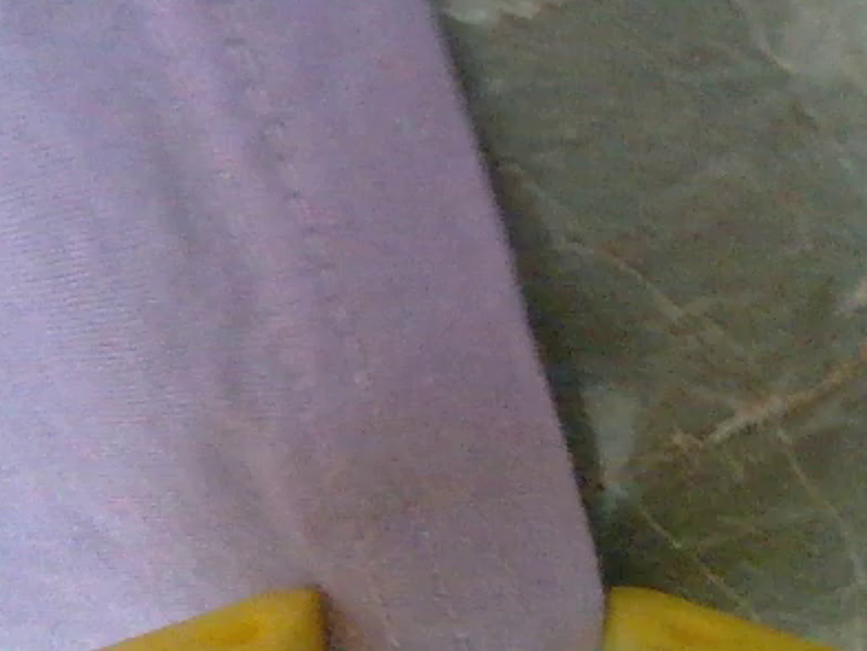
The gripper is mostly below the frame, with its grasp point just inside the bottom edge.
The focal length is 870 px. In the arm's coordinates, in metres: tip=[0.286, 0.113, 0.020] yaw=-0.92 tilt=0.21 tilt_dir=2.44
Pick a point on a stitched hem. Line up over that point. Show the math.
Stitched hem: pixel (409, 510)
Spot straight below the gripper: (464, 628)
Error right in the picture ≈ -0.006 m
Error up in the picture ≈ 0.016 m
Picture right, in the arm's axes = (cos(yaw), sin(yaw)) = (cos(-0.92), sin(-0.92)) = (0.606, -0.796)
Picture up, in the arm's axes = (-sin(yaw), cos(yaw)) = (0.796, 0.606)
Move = error right * picture right + error up * picture up = -0.006 * (0.606, -0.796) + 0.016 * (0.796, 0.606) = (0.009, 0.014) m
Goal = tip + move = (0.286, 0.113) + (0.009, 0.014) = (0.295, 0.127) m
Length of the move = sqrt(0.009^2 + 0.014^2) = 0.017 m
Already lined up (within 0.02 m)? 0.017 < 0.02, so yes
